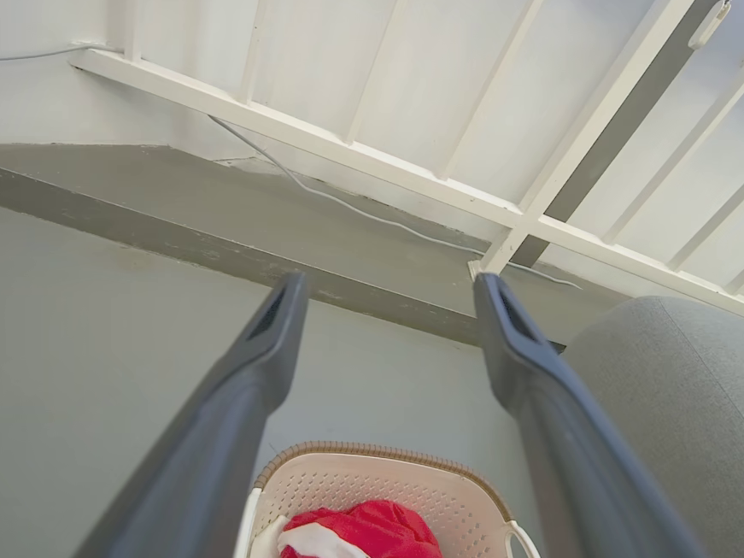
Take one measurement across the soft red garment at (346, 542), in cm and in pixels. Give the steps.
Physical span: about 18.3 cm
Opposite edges: (278, 542), (436, 542)
Apparent span = 436 - 278 = 158 px
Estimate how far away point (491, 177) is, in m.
1.058
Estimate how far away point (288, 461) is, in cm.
41.3
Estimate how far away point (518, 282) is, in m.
1.020
